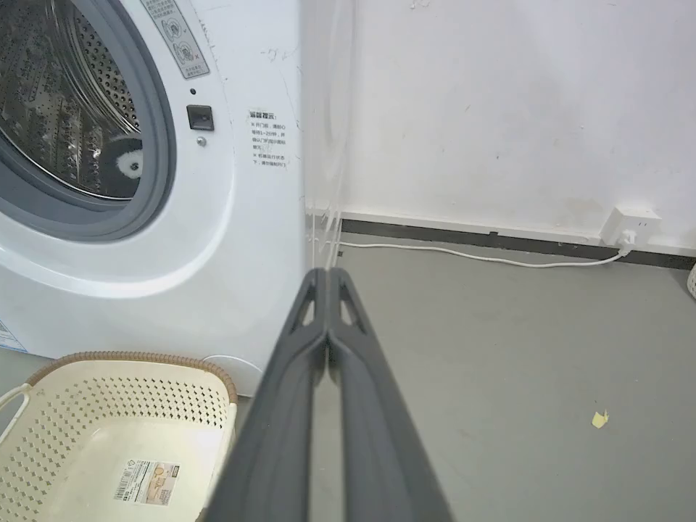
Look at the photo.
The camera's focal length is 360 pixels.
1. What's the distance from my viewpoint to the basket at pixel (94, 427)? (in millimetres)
526 millimetres
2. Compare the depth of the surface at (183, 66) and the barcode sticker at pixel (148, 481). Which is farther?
the barcode sticker at pixel (148, 481)
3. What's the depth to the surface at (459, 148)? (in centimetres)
81.8 centimetres
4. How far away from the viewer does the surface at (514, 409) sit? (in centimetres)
63.9 centimetres
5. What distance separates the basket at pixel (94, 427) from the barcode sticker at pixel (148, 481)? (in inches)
5.3 inches
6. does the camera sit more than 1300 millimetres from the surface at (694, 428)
no
